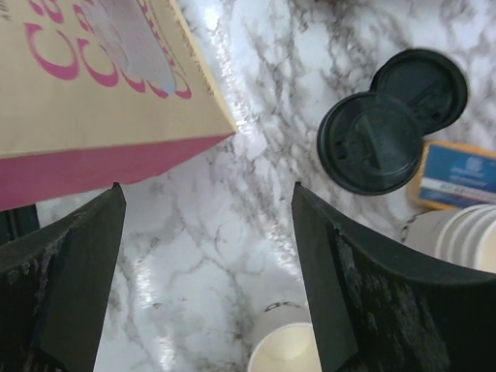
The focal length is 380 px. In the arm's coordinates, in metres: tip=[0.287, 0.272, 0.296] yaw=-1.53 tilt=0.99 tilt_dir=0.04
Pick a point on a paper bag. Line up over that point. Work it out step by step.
Paper bag: pixel (63, 78)
Going straight down, the gripper lands at: (218, 195)
Error right in the picture ≈ -0.078 m
Error up in the picture ≈ 0.063 m
Picture right, in the arm's axes = (cos(yaw), sin(yaw)) = (cos(-1.53), sin(-1.53)) = (0.041, -0.999)
Picture up, in the arm's axes = (-sin(yaw), cos(yaw)) = (0.999, 0.041)
Move = error right × picture right + error up × picture up = -0.078 × (0.041, -0.999) + 0.063 × (0.999, 0.041) = (0.060, 0.081) m
Target = tip + move = (0.287, 0.272) + (0.060, 0.081) = (0.347, 0.353) m
Length of the move = √(0.060² + 0.081²) = 0.101 m
Lined up to begin with (within 0.02 m)? 0.101 ≥ 0.02, so no
